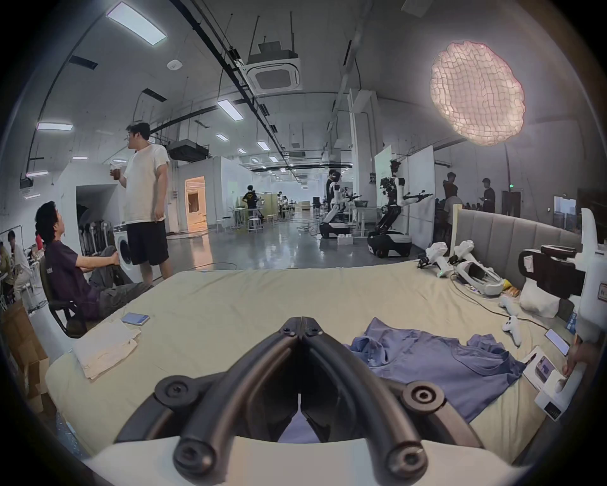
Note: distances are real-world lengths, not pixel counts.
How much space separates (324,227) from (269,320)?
3.571m

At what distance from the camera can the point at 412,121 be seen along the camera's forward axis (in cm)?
513.6

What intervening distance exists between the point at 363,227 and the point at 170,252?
458.4 cm

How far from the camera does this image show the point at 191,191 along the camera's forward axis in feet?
20.493

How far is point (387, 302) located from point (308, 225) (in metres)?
5.132

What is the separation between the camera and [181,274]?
0.972 m

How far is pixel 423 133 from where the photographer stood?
5.409 m

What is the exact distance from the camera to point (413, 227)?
2991 mm

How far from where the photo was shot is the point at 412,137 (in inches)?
217.39

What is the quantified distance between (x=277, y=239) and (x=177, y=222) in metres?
4.782

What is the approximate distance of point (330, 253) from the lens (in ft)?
10.069

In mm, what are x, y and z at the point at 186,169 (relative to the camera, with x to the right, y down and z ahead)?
(-4782, -3036, 5873)

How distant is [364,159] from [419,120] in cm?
339.7

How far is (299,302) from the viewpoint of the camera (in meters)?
0.680

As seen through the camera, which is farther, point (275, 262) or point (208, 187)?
point (208, 187)

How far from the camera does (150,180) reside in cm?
104.7

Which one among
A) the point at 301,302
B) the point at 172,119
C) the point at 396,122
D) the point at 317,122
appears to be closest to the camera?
the point at 301,302

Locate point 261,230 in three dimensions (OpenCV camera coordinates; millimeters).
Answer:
(-1349, -432, 5589)

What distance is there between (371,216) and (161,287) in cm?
448.3

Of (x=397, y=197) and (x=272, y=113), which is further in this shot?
(x=272, y=113)

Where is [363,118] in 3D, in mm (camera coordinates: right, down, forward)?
(2005, -4218, 4854)

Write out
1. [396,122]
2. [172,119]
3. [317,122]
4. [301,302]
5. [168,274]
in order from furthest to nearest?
[317,122]
[396,122]
[172,119]
[168,274]
[301,302]

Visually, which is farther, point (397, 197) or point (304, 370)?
point (397, 197)
